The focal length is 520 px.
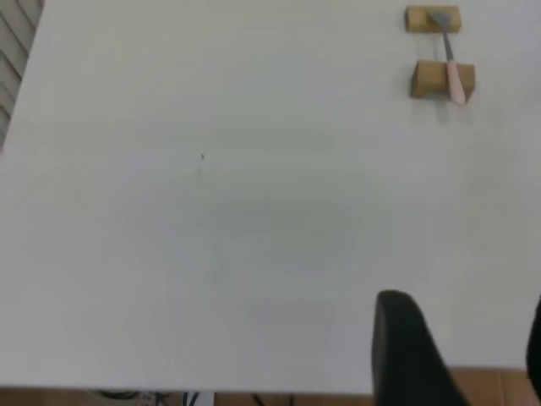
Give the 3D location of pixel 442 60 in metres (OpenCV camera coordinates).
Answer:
(0.185, -0.166, 0.580)

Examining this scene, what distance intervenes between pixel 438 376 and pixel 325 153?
0.46 meters

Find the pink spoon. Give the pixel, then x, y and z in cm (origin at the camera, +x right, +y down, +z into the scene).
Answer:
(458, 80), at (18.4, -13.0, 52.6)

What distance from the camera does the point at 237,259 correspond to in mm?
495

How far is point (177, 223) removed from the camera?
51.2 cm

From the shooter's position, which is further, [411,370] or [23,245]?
[23,245]

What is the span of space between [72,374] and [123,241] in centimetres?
12.7

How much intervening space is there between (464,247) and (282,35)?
311 mm

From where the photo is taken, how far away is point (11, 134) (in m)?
0.56

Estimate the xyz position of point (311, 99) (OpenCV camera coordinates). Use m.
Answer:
(0.039, -0.120, 0.565)

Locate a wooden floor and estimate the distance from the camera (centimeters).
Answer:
(490, 384), 106.4 centimeters

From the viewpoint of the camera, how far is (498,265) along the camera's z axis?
48.6 centimetres

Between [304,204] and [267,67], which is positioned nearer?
[304,204]

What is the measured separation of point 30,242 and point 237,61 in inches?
11.44

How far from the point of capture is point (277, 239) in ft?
1.65

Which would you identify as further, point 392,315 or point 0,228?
point 0,228

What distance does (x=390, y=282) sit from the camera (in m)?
0.48

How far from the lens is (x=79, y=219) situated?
51.6 cm

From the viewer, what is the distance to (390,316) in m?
0.11
